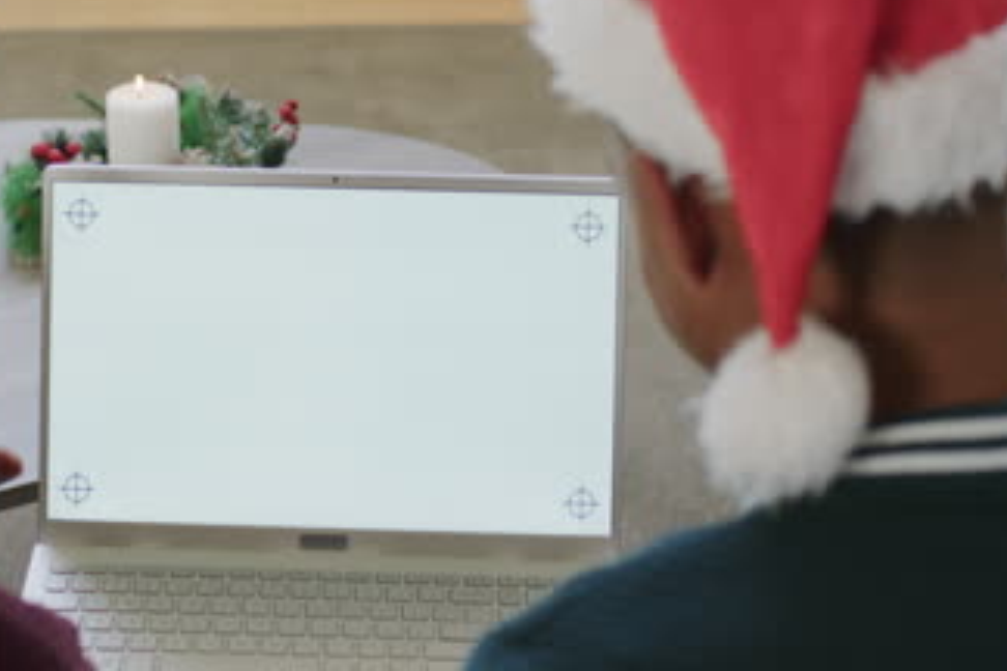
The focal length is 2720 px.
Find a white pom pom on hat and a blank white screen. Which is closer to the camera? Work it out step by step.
White pom pom on hat: at (784, 414), depth ≈ 120.4 cm
Blank white screen: at (334, 358), depth ≈ 163.8 cm
Compare the depths: 120.4 < 163.8
Answer: white pom pom on hat
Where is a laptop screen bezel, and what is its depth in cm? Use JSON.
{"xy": [324, 532], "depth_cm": 163.2}
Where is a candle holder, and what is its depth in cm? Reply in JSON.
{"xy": [200, 144], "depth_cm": 198.4}
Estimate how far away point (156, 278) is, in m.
1.639
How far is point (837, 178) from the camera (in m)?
1.191
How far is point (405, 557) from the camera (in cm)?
163.7
